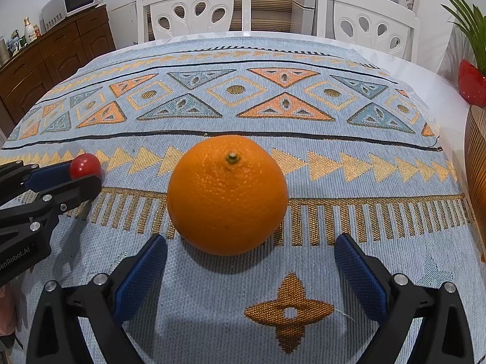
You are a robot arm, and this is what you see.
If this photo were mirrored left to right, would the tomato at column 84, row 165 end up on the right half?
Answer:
yes
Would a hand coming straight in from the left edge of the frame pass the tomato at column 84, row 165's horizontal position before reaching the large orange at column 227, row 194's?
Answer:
yes
